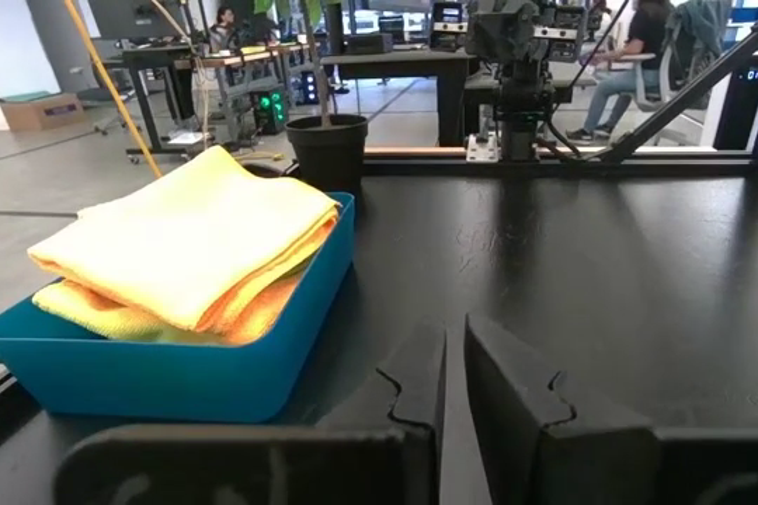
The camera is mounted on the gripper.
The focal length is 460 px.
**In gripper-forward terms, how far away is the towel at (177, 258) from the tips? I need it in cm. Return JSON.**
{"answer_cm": 20.3}

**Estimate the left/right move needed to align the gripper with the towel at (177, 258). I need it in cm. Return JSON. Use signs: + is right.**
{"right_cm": -17.8}

